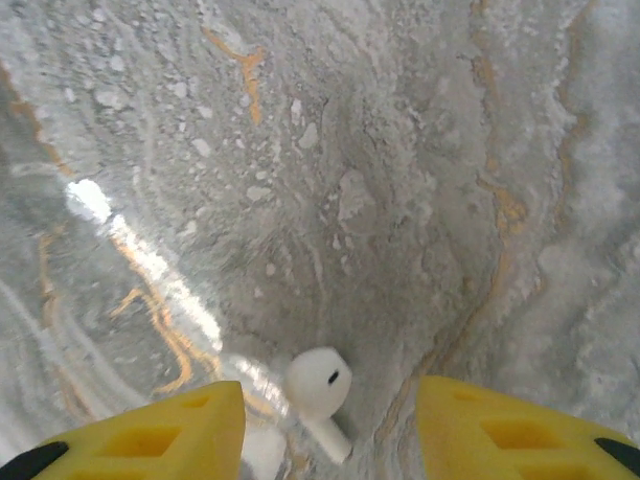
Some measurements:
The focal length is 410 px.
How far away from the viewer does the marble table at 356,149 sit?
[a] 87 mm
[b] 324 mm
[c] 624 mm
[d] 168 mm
[a] 87 mm
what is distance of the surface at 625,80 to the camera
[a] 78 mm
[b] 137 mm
[a] 78 mm
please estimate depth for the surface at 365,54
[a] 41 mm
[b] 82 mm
[b] 82 mm
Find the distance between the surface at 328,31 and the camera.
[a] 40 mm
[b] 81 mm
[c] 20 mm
[b] 81 mm
